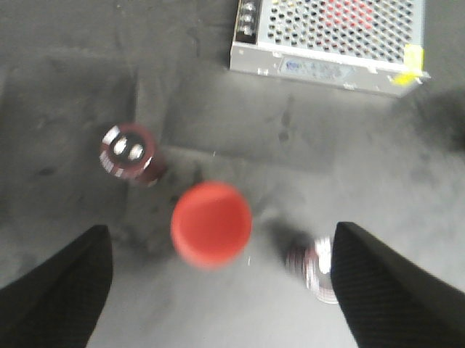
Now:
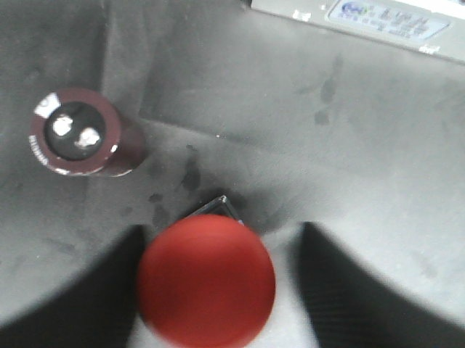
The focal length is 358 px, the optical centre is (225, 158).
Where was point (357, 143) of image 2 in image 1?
[310, 151]
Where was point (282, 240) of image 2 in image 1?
[264, 222]
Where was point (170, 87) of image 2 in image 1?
[179, 124]
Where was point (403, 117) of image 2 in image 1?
[339, 132]
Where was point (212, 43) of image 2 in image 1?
[206, 93]
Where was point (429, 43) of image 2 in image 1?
[347, 82]
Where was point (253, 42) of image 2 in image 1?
[233, 91]
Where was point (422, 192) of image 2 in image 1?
[358, 181]
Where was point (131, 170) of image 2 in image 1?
[156, 181]
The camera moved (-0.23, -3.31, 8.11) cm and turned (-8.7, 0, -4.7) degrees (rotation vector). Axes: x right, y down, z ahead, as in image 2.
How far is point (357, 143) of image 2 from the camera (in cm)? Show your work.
In image 1: (310, 151)
Lens distortion: small
Corrected for the turn = (310, 151) rotated by (8.7, 0, 4.7) degrees = (314, 103)
Disparity in x = 314 - 357 = -43 px
Pixels from centre = 314 - 225 = 89 px
Depth = (focal length * move right - pixels from centre * move ahead) / disparity = (358 * (-0.23) - 89 * 8.11) / (-43) = (-82.34 - 721.79) / (-43) = -804.13 / (-43) = 18.7 cm
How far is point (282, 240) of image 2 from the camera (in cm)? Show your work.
In image 1: (264, 222)
Lens distortion: small
Corrected for the turn = (264, 222) rotated by (8.7, 0, 4.7) degrees = (260, 170)
Disparity in y = 170 - 240 = -70 px
Pixels from centre = 170 - 158 = 12 px
Depth = (focal length * move down - pixels from centre * move ahead) / disparity = (358 * (-3.31) - 12 * 8.11) / (-70) = (-1184.98 - 97.32) / (-70) = -1282.3 / (-70) = 18.3 cm
